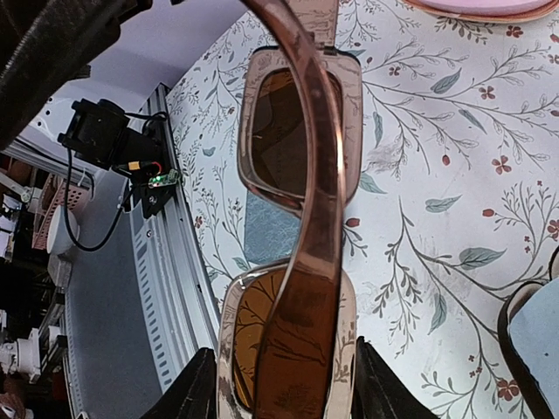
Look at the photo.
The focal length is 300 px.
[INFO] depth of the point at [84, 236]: 0.57 meters
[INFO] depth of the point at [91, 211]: 0.58 meters
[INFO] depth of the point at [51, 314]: 0.58 meters
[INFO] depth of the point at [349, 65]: 0.10 meters
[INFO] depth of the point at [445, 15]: 0.19 meters
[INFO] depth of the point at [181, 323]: 0.30 meters
